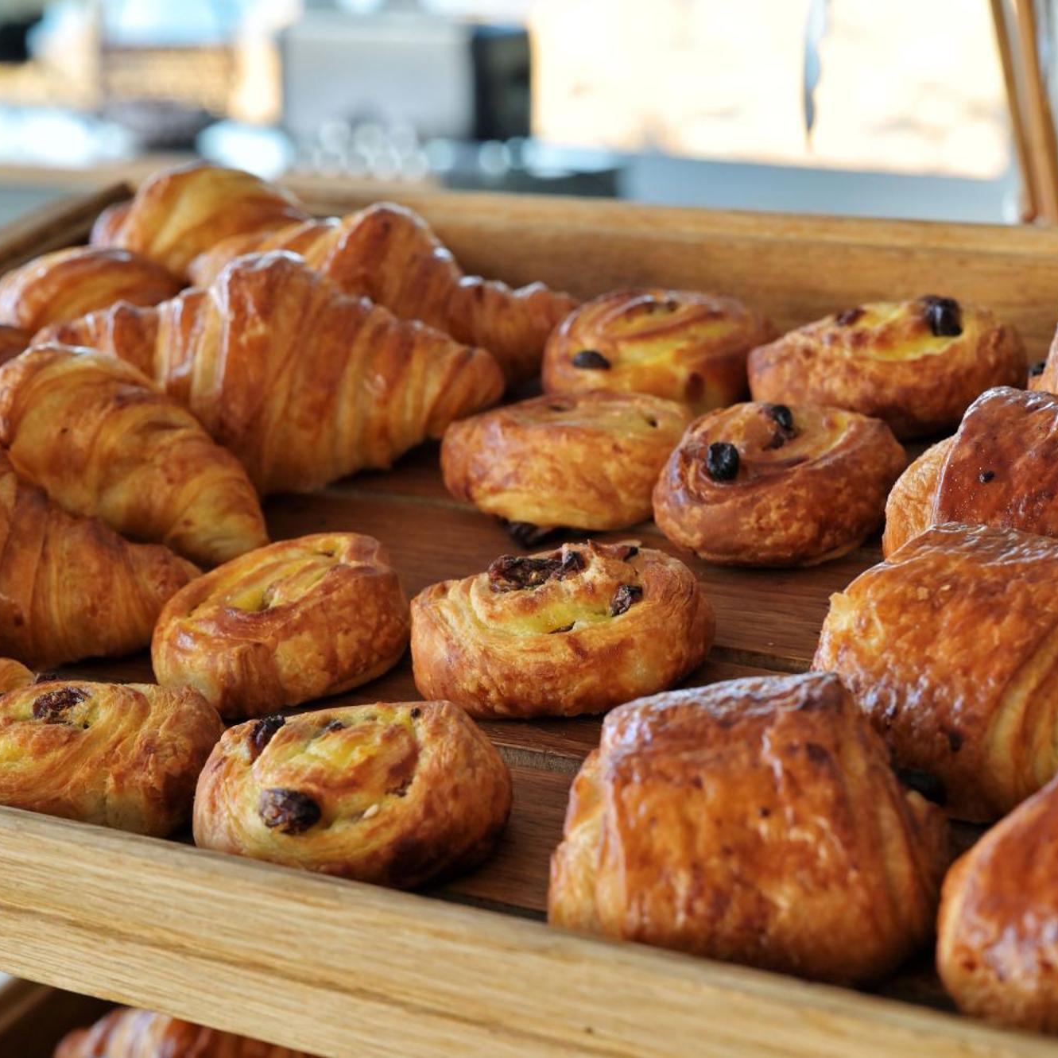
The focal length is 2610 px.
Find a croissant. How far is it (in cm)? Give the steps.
Position in the image: (296, 370)
Edge pixels: (41, 332), (493, 402)
Span in pixels = √((493 − 41)² + (402 − 332)²) = 457 px
True span ≈ 12.5 cm
Distance = focal length × true span ÷ span in pixels = 2610 × 12.5 ÷ 457 = 71.4 cm
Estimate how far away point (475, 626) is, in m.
0.59
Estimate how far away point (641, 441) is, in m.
0.68
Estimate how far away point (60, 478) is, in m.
0.67
